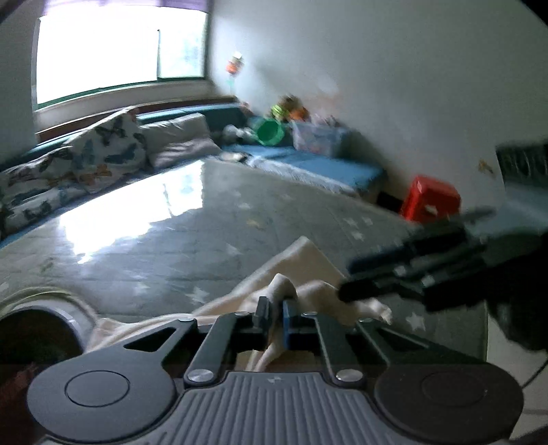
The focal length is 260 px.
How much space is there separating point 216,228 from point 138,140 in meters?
1.61

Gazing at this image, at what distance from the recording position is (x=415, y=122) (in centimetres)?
149.3

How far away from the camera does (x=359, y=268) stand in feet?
0.68

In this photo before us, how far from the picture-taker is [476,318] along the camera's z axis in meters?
0.23

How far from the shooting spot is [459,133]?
51.76 inches

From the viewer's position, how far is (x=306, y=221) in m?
0.40

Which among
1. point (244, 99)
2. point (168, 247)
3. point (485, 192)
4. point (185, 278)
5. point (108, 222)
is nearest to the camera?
point (185, 278)

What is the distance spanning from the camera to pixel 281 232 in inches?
14.54

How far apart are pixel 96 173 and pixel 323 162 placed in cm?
156.1

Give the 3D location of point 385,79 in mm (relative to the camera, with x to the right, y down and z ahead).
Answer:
(820, -1210, 1477)

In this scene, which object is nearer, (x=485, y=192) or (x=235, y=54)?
(x=485, y=192)

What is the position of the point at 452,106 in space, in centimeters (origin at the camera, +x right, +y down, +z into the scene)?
(123.1, -94.5, 126.4)

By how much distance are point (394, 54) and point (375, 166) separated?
36.70 inches

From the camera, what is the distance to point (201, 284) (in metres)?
0.26

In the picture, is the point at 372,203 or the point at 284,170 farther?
the point at 372,203

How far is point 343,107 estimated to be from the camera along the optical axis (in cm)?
180.0

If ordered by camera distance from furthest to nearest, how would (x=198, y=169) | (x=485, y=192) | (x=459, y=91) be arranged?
(x=485, y=192) > (x=459, y=91) > (x=198, y=169)

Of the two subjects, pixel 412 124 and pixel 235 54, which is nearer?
pixel 412 124

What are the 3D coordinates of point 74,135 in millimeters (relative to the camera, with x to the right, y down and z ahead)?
(-1363, -730, 1207)

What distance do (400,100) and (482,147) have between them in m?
0.69

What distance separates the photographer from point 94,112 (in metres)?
1.68

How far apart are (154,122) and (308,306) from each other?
206.9cm

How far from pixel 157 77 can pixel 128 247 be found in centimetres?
274.2
